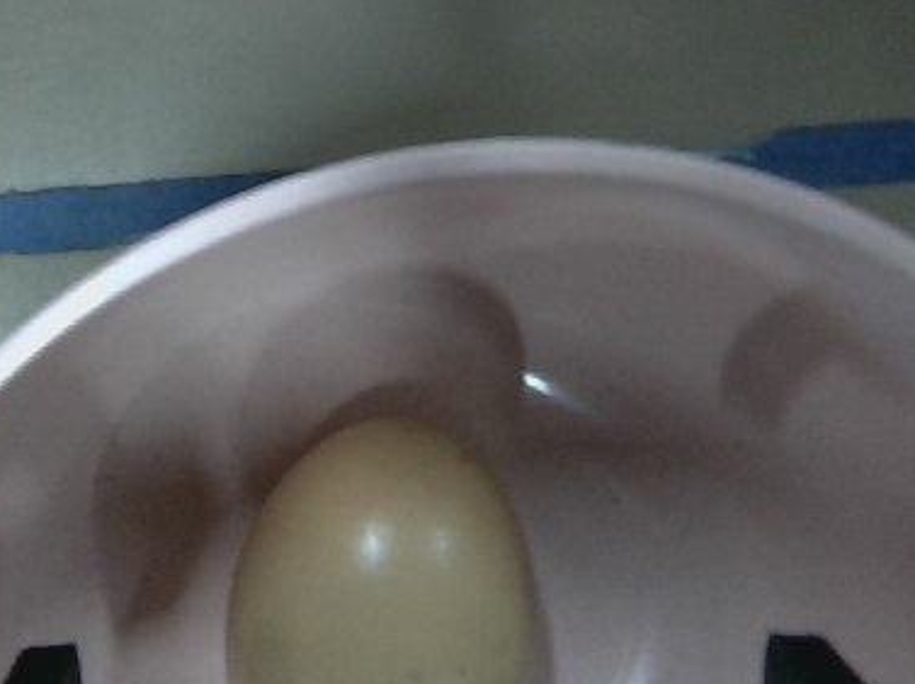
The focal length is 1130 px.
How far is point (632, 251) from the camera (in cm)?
13.1
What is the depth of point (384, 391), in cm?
16.7
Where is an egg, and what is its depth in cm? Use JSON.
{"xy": [382, 602], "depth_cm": 14.6}
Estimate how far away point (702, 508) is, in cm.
16.4
